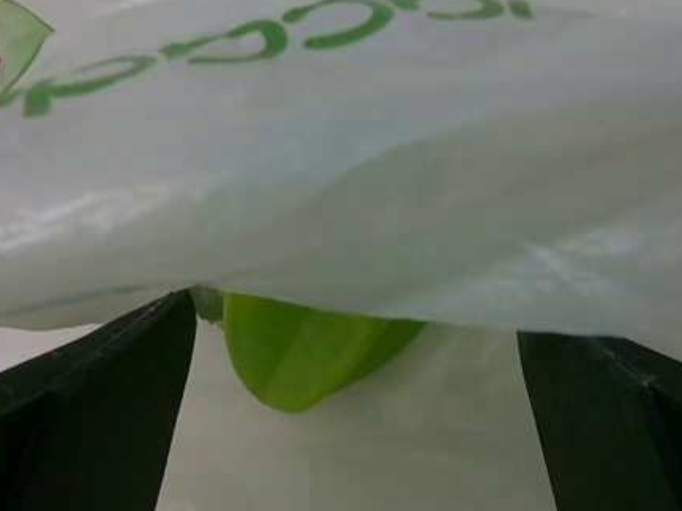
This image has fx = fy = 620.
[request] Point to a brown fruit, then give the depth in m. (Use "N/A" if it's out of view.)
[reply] N/A
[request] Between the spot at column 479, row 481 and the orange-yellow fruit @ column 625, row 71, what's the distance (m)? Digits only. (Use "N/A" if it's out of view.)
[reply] N/A
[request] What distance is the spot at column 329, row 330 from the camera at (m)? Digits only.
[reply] 0.190
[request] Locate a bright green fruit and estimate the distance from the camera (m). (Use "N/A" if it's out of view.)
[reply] column 305, row 347, 0.191 m
